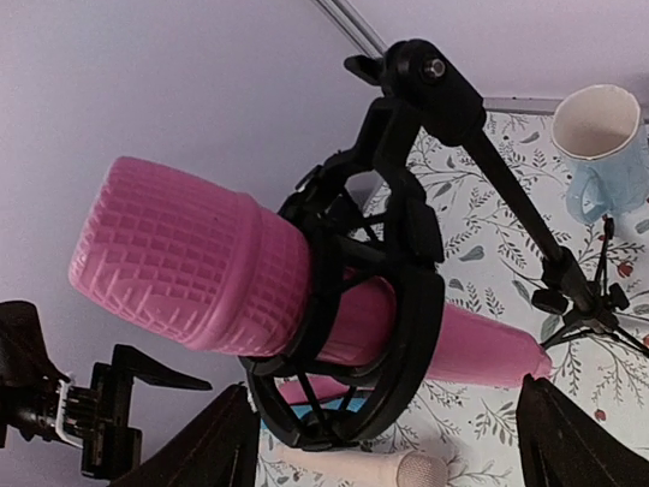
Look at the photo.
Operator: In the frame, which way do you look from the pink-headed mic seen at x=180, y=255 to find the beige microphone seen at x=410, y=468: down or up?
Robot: down
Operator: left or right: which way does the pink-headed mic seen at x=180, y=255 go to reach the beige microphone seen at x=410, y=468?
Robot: right
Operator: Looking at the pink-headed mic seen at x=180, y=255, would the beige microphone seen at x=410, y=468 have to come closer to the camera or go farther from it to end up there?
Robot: closer
